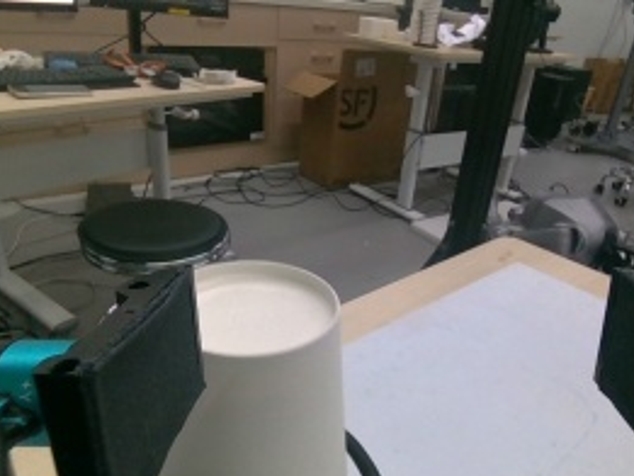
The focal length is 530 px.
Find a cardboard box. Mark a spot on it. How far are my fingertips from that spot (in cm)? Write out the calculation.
Where the fingertips would meet: pixel (397, 325), depth ≈ 11.4 cm
Cardboard box: pixel (358, 103), depth ≈ 252.1 cm
Ahead = object depth - fingertip depth = 252.1 - 11.4 = 240.7 cm
Right of the fingertips ≈ 1.8 cm
Down from the fingertips ≈ -90.7 cm
Straight-line distance = √(ahead² + right² + down²) = √(240.7² + 1.8² + (-90.7)²) = 257.2 cm
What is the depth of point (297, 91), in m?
2.499
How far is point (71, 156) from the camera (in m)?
1.637
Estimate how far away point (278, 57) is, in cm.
266.5
